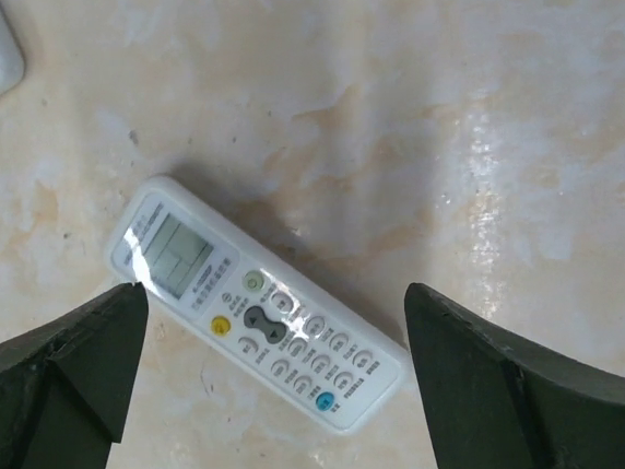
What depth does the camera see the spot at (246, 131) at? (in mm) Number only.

193

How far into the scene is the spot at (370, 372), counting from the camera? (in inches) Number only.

7

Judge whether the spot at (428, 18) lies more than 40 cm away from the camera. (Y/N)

N

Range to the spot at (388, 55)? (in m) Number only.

0.18

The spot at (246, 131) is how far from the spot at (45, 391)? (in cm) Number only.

13

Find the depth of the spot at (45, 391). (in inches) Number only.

3

